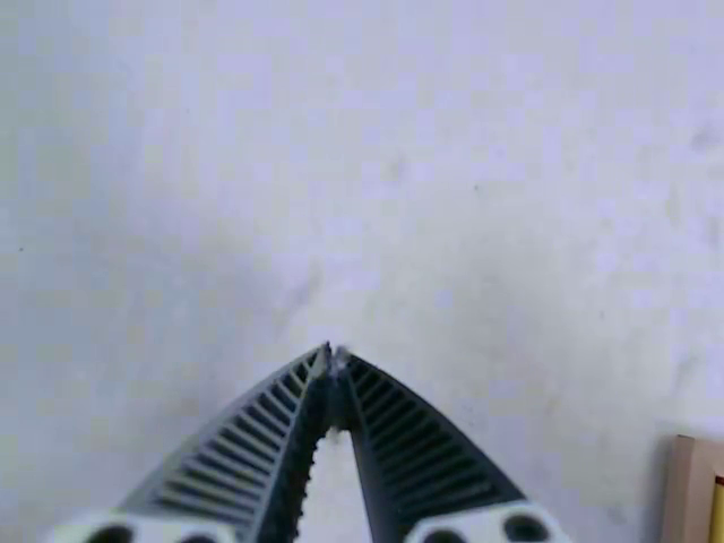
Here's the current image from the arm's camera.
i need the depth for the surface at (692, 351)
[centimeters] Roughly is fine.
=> approximately 16 centimeters
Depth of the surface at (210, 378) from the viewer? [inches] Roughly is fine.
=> approximately 6 inches
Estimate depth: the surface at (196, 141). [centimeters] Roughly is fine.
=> approximately 15 centimeters
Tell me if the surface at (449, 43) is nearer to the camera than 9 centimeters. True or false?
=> false
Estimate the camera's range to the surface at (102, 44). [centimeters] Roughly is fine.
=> approximately 15 centimeters
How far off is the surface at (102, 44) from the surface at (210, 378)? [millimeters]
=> approximately 104 millimeters
